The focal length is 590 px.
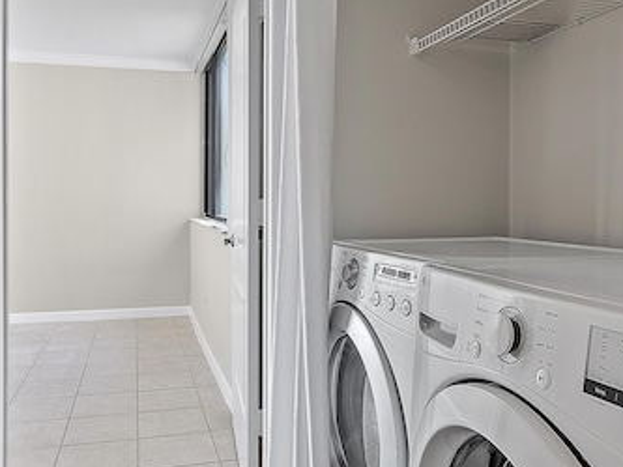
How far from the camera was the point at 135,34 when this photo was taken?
4107 mm

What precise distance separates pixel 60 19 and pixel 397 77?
2.79 meters

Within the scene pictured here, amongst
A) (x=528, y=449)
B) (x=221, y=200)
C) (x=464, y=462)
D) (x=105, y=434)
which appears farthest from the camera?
(x=221, y=200)

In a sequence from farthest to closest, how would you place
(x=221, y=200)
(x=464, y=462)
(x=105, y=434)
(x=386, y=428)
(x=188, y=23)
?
(x=221, y=200) > (x=188, y=23) > (x=105, y=434) > (x=386, y=428) > (x=464, y=462)

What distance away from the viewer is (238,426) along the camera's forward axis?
7.87 feet

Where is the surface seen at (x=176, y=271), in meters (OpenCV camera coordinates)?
(-1.21, 0.34, 5.27)

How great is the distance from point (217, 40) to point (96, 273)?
91.2 inches

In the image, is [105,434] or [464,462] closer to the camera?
[464,462]

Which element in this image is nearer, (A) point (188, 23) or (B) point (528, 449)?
(B) point (528, 449)

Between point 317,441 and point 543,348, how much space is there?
0.85 m

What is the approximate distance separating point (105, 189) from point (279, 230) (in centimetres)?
380

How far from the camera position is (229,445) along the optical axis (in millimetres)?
2647

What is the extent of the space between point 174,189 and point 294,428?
12.9ft

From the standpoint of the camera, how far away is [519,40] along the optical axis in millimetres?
1962

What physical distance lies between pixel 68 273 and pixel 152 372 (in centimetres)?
180

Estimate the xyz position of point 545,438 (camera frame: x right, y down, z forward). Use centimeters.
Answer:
(28, 24, 73)

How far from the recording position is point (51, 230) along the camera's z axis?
494 cm

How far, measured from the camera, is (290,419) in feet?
5.41

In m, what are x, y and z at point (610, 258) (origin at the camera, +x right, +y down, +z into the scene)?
(0.65, 0.05, 1.32)

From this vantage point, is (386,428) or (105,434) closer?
(386,428)

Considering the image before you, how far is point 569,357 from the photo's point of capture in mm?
729

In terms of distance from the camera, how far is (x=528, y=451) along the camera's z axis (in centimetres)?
75

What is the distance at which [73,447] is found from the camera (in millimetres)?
2586
